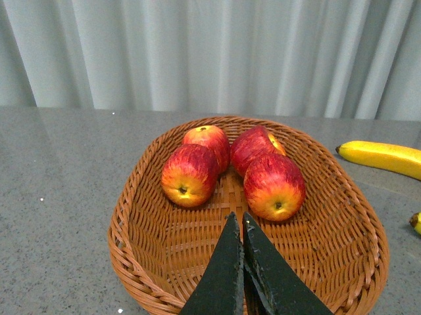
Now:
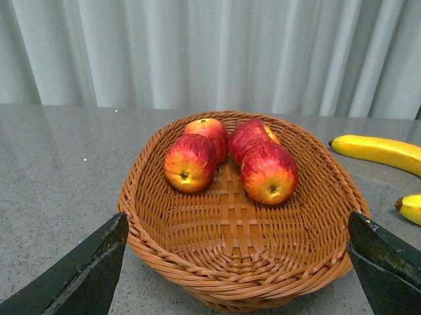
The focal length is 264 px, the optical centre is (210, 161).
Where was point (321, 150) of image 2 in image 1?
[330, 161]
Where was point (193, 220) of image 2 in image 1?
[192, 240]
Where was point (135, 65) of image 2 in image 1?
[132, 65]
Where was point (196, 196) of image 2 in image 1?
[196, 211]
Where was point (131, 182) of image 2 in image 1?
[125, 201]
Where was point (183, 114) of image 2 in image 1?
[183, 117]
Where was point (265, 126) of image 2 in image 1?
[269, 134]
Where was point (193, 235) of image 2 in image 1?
[192, 257]
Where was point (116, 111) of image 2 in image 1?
[113, 113]
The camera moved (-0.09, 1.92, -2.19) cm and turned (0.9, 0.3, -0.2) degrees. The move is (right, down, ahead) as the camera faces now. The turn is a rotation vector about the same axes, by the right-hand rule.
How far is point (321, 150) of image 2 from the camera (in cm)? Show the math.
Match in image 1: (330, 161)
Lens distortion: small
Corrected for the turn = (330, 161) rotated by (-0.9, -0.3, 0.2) degrees = (328, 166)
Disparity in y = 166 - 150 = 16 px
Pixels from centre = 166 - 161 = 5 px
Depth = (focal length * move down - pixels from centre * move ahead) / disparity = (264 * 1.92 - 5 * (-2.19)) / 16 = (506.88 - (-10.95)) / 16 = 517.83 / 16 = 32.4 cm
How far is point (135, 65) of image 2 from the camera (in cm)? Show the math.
Match in image 1: (132, 65)
Lens distortion: small
Corrected for the turn = (132, 65) rotated by (-0.9, -0.3, 0.2) degrees = (131, 69)
Disparity in x = 131 - 135 = -4 px, too small to triangulate
Depth ~ 63.9 cm
